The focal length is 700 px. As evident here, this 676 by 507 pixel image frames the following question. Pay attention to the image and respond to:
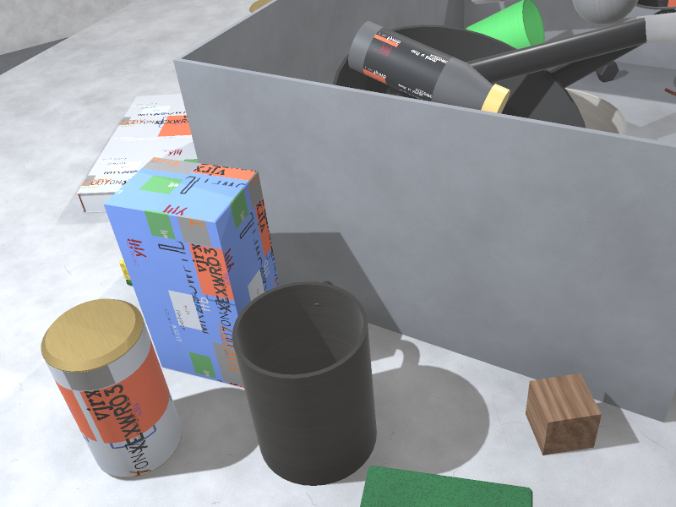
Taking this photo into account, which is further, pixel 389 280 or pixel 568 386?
pixel 389 280

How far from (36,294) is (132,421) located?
272 mm

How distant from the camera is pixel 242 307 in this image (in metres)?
0.513

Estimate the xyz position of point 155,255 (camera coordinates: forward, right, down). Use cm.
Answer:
(49.9, -13.0, 0.2)

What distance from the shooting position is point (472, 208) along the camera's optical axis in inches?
18.81

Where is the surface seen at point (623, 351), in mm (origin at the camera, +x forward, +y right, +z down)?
(484, 198, 68)

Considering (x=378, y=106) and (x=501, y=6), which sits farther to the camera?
(x=501, y=6)

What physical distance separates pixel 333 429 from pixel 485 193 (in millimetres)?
186

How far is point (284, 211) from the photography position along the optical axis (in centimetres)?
58.0

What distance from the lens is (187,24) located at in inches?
48.74

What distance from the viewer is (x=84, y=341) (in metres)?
0.445

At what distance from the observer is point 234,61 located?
1.969 feet

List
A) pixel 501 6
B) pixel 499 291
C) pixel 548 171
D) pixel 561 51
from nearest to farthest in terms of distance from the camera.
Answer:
pixel 548 171
pixel 499 291
pixel 561 51
pixel 501 6

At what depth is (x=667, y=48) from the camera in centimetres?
92.0

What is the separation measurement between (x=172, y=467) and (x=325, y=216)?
0.729 feet

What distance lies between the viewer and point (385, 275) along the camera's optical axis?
56.2cm

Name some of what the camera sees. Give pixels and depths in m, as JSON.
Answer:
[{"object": "can", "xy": [113, 386], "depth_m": 0.445}, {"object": "bottle", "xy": [422, 70], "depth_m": 0.576}, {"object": "hammer", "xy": [574, 48], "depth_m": 0.661}, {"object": "mug", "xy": [313, 406], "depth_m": 0.435}]

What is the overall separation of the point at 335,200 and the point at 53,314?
305 millimetres
